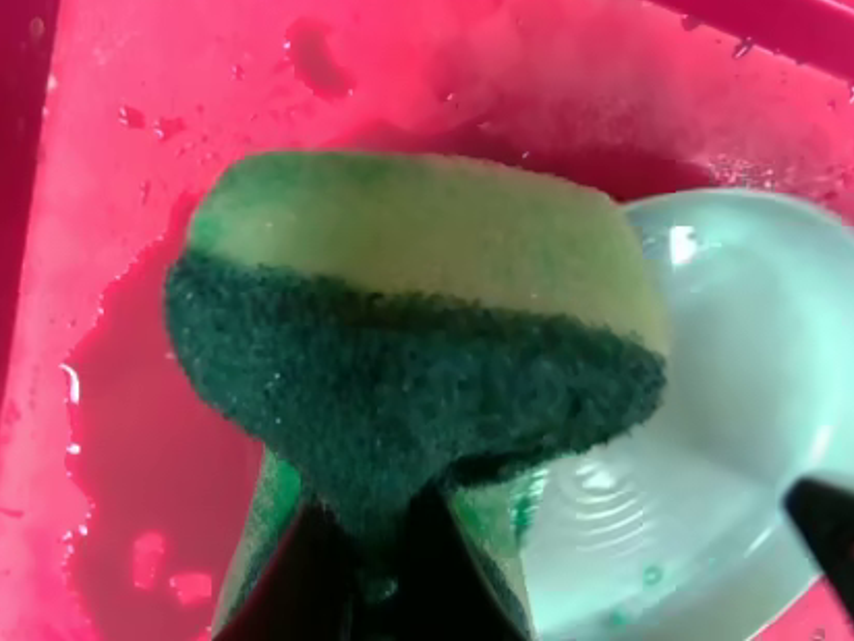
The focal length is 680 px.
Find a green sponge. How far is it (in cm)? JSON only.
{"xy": [415, 322], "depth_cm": 7.0}
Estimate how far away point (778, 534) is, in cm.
23.6
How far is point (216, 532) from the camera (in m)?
0.19
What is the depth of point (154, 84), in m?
0.14
